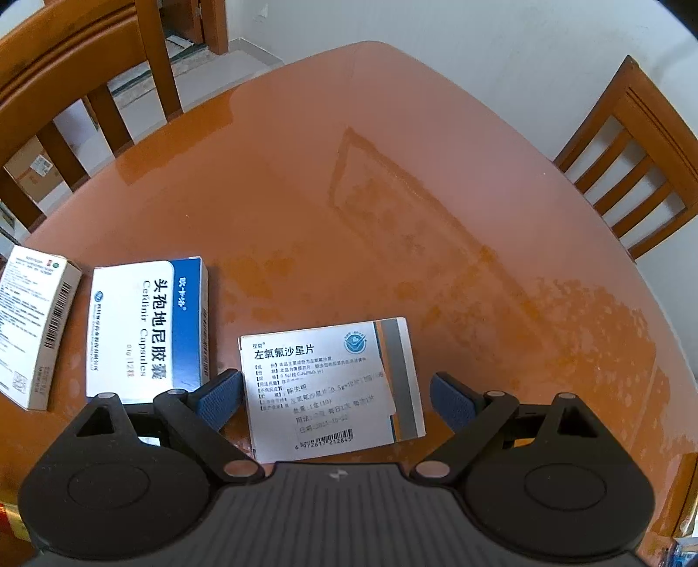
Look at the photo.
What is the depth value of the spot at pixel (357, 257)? About 7.7 inches from the camera.
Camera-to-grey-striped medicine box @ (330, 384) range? The camera is 5.8 inches from the grey-striped medicine box @ (330, 384).
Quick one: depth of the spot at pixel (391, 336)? It's about 6.3 inches away.
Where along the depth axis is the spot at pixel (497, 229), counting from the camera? That's 8.7 inches.
